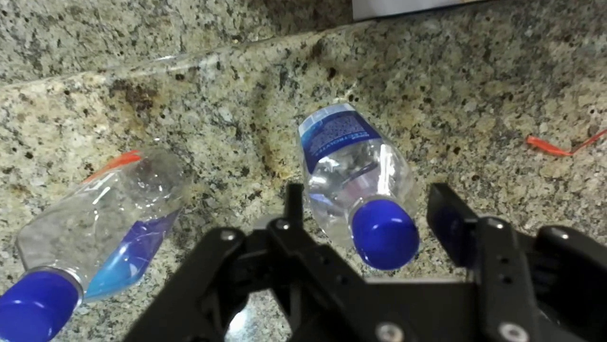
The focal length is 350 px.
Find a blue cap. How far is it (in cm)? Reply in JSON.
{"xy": [384, 229], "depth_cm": 15.0}
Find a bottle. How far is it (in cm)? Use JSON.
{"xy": [89, 242], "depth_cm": 19.6}
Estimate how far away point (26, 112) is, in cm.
29.6
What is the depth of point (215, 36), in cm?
39.1
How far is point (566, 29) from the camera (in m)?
0.31
